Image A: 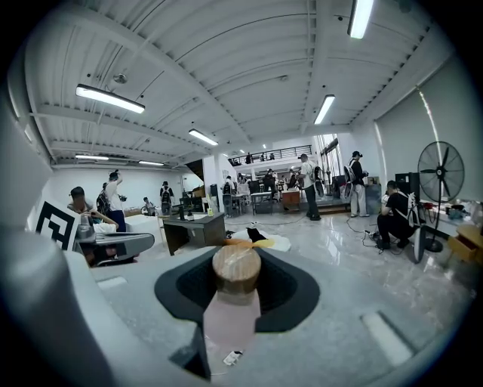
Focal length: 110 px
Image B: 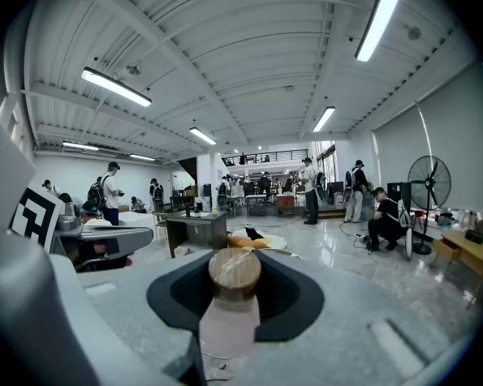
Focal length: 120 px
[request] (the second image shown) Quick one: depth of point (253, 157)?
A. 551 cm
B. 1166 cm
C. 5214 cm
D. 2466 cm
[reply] A
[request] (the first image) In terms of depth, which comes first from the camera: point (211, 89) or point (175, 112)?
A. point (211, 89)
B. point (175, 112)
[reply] A
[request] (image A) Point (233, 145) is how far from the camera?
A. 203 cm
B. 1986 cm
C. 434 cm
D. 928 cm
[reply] C
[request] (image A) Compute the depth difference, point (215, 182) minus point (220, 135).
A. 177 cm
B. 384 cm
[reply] A
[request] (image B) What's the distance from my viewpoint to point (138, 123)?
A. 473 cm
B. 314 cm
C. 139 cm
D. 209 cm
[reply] D
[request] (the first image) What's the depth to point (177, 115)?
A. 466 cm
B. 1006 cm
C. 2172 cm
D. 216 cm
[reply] D
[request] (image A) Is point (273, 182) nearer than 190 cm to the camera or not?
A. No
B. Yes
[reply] A
